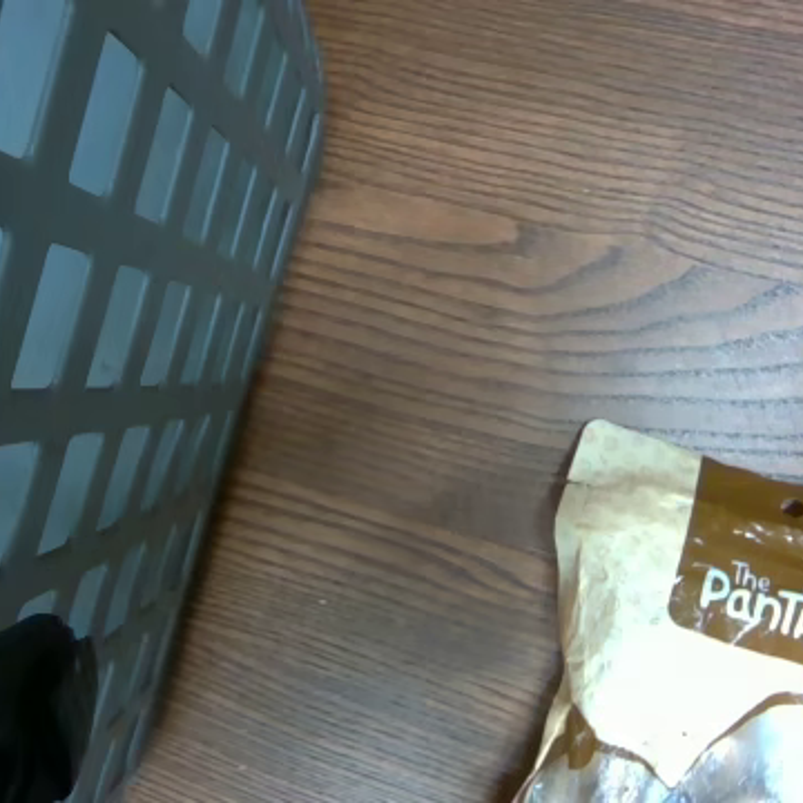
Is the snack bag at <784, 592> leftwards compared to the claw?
No.

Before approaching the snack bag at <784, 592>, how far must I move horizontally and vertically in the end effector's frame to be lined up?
11.7 cm right / 8.7 cm down.

